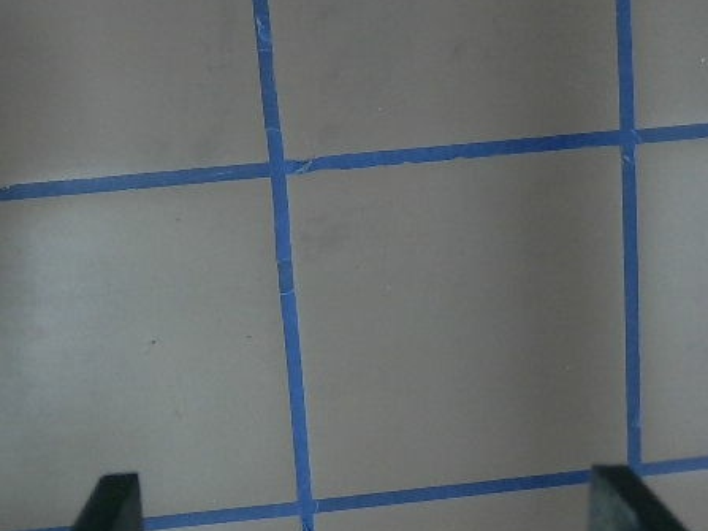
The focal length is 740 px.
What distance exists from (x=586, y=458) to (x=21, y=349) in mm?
402

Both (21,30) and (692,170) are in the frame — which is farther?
(692,170)

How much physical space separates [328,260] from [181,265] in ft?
0.325

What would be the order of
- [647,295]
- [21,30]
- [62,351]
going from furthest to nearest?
[647,295] → [62,351] → [21,30]

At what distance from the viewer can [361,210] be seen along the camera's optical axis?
0.495 meters

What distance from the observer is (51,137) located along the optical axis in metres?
0.462

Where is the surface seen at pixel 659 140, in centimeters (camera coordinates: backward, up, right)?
(-51.0, 8.5, 20.7)

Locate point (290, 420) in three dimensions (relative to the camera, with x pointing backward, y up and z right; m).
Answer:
(-0.517, -0.107, -0.044)

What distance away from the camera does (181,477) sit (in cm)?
51.5

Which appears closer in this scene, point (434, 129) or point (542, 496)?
point (434, 129)

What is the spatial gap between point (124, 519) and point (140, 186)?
0.370m

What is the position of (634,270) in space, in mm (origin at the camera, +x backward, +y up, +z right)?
(-525, -3, 194)

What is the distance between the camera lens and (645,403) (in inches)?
21.45

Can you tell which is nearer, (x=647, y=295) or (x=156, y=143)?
(x=156, y=143)

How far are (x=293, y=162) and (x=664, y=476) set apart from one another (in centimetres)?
35.1

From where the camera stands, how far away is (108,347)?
49.2 centimetres

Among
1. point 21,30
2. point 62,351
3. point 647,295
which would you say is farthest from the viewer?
point 647,295

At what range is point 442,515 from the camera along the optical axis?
0.543 m

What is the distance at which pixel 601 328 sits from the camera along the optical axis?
530 millimetres

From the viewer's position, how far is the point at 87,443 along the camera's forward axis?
503mm

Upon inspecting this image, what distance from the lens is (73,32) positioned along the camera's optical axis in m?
0.452

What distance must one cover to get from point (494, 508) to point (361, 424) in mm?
116

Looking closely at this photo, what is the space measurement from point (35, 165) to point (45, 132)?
0.89 inches
